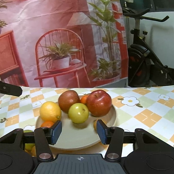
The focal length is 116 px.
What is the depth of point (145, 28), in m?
1.09
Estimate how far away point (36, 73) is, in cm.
87.3
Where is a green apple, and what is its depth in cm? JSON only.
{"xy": [78, 113], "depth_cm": 25.3}
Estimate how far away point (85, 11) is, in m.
0.80
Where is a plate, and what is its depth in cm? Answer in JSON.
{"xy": [113, 114], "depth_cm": 26.0}
